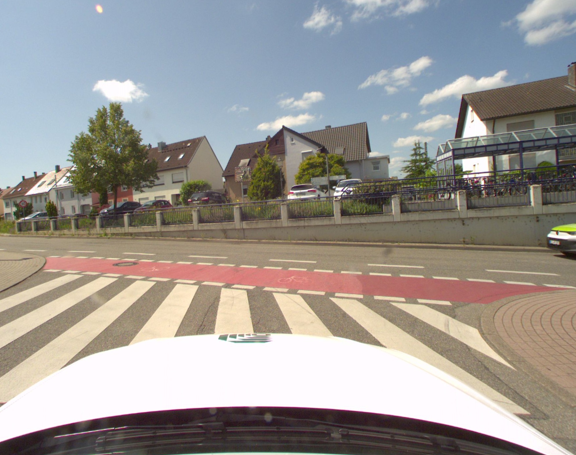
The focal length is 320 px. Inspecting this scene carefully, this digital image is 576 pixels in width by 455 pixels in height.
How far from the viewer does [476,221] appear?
1491 cm

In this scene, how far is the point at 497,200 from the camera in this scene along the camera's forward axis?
1492 centimetres

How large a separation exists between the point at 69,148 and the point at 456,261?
23371mm

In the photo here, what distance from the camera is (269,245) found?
14954 mm

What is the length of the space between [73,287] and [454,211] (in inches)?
571

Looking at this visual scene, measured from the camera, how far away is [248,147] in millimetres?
41979

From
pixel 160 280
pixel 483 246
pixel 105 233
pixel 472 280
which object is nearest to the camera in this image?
pixel 160 280

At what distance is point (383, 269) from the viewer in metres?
9.14

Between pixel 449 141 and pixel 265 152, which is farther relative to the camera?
pixel 265 152

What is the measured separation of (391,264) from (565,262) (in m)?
5.74

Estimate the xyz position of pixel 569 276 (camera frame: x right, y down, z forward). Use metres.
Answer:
(6.73, 1.15, 9.03)

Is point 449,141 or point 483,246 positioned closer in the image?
point 483,246

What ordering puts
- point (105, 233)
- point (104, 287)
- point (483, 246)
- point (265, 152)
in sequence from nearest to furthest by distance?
point (104, 287), point (483, 246), point (105, 233), point (265, 152)

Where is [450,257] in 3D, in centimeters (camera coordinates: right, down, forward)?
(537, 98, 1190)

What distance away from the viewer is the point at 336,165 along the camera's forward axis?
30585 mm

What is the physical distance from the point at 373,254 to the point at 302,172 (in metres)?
19.3

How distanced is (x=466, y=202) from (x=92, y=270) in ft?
47.5

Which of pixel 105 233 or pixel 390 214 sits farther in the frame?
pixel 105 233

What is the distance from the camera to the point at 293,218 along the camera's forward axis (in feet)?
53.0

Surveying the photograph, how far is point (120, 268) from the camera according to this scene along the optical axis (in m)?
8.27

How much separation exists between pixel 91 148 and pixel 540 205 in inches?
1007

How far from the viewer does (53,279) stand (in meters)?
6.70

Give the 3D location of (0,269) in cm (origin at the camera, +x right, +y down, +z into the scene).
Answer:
(-819, 120, 805)
